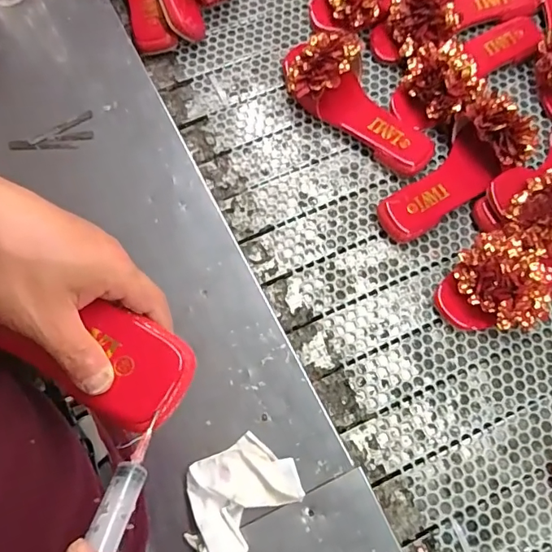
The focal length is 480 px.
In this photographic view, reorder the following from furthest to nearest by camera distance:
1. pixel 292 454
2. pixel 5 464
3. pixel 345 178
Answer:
pixel 345 178, pixel 292 454, pixel 5 464

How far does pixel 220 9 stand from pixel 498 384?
66.4 cm

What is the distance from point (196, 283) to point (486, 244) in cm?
33.9

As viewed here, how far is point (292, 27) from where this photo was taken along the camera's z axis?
73.8cm

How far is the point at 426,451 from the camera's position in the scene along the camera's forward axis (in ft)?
1.722

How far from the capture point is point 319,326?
22.78 inches

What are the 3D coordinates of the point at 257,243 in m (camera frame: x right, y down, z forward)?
(-0.024, -0.041, 0.617)

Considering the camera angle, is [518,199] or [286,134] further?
[286,134]

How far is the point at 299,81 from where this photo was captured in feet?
2.119

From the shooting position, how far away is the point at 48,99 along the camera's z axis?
0.666m

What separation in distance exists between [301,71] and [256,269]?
27.2 cm

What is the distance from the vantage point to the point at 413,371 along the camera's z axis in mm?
558

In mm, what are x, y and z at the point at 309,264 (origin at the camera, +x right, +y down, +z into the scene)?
(43, -14, 609)

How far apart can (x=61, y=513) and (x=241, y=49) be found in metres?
0.658

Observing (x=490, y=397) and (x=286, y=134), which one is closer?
(x=490, y=397)

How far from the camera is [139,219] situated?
59.1 cm

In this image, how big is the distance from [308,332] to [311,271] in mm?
80

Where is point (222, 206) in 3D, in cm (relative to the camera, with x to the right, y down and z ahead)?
(-7.1, -9.2, 63.7)

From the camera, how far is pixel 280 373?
0.529 meters

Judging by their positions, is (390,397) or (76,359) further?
(390,397)

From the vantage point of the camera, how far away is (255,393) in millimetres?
524

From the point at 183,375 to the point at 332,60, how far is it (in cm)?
49.7

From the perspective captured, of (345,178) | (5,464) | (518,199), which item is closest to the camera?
(5,464)
